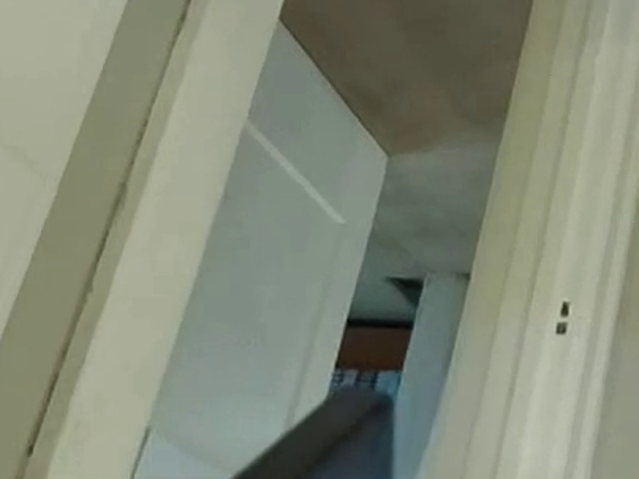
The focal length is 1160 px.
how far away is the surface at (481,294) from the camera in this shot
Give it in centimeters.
Somewhere near 168.7 cm.
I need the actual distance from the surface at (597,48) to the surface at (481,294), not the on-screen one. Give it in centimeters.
40.6 cm or so.
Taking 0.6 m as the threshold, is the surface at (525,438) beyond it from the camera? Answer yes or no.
Yes.
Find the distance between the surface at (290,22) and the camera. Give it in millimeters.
Maybe 2718 mm.
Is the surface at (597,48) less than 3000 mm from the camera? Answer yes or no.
Yes.
